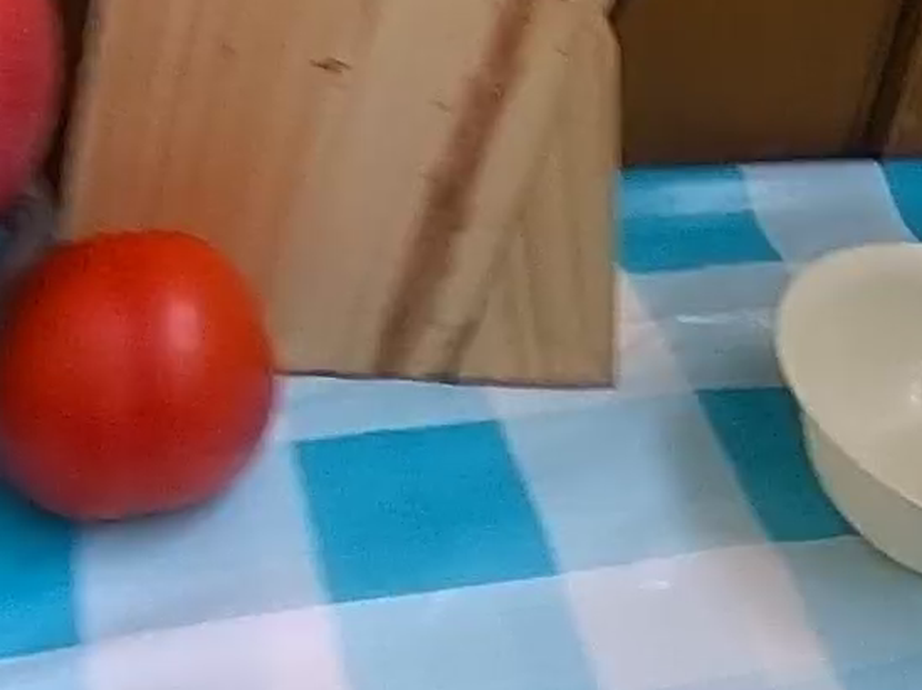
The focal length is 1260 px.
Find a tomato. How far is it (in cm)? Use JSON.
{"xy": [126, 392], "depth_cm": 25.8}
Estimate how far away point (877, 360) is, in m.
0.329
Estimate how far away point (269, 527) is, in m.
0.297
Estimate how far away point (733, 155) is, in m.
0.428
